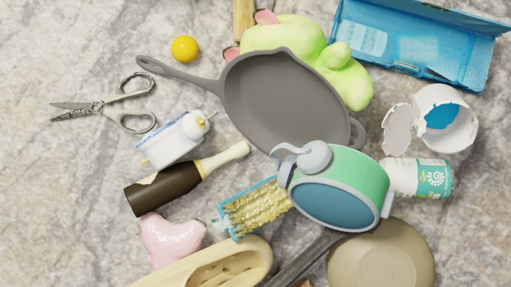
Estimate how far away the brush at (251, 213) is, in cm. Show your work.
Edge pixels: (216, 231), (285, 190)
Real size across the line of sight ≈ 11.2 cm
Size in pixels = √((285 - 216)² + (231 - 190)²) = 80 px
Focal length ≈ 640 px
Distance from the camera = focal length · real size / size in pixels = 640 · 11.2 / 80 = 89.6 cm
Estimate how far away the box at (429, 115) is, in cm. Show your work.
Edge pixels: (381, 125), (479, 124)
Real size across the line of sight ≈ 13.0 cm
Size in pixels = √((479 - 381)² + (125 - 124)²) = 98 px
Distance from the camera = focal length · real size / size in pixels = 640 · 13.0 / 98 = 84.9 cm
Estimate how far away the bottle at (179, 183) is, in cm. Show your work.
Edge pixels: (129, 204), (249, 144)
Real size across the line of sight ≈ 18.8 cm
Size in pixels = √((249 - 129)² + (204 - 144)²) = 134 px
Distance from the camera = focal length · real size / size in pixels = 640 · 18.8 / 134 = 89.8 cm
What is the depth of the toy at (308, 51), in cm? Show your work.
Edge pixels: (245, 30), (372, 98)
Real size across the line of sight ≈ 19.8 cm
Size in pixels = √((372 - 245)² + (98 - 30)²) = 144 px
Distance from the camera = focal length · real size / size in pixels = 640 · 19.8 / 144 = 88.0 cm
